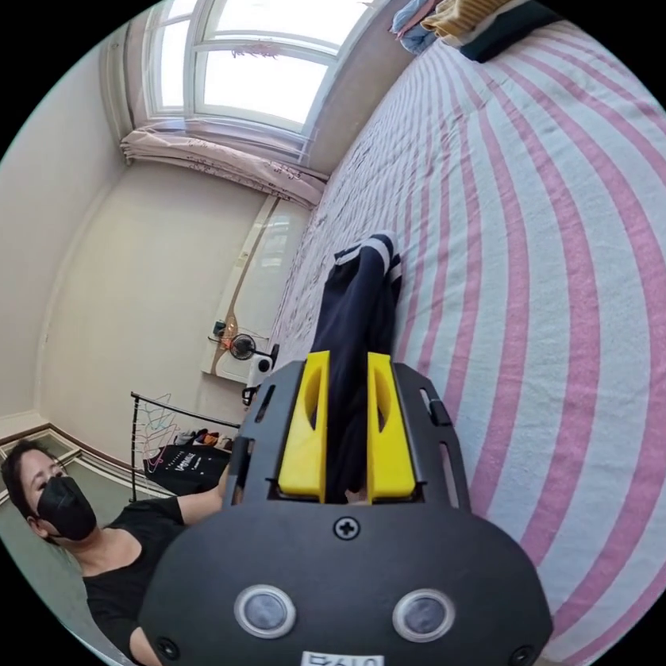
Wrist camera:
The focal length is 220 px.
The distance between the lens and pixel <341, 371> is 20 centimetres.
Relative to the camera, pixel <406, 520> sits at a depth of 4 centimetres.
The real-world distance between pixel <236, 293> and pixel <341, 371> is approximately 219 centimetres.
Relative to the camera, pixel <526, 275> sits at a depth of 9 centimetres.
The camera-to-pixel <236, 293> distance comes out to 211 centimetres.
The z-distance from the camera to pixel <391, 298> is 24 centimetres.
